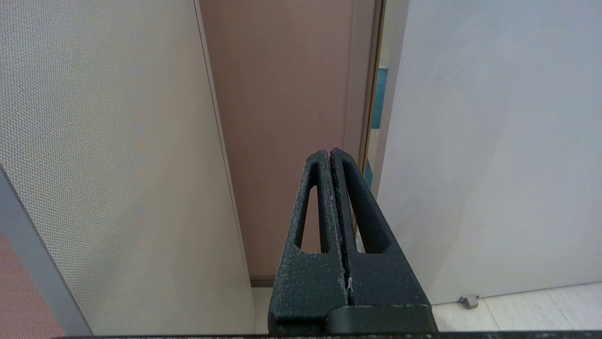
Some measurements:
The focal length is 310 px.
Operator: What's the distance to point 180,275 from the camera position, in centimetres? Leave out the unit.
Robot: 38.0
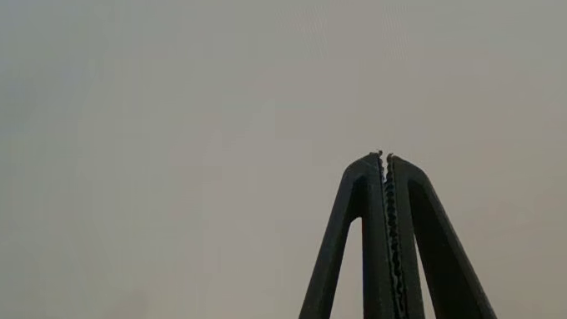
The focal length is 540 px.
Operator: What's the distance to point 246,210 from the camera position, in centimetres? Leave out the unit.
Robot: 30.6
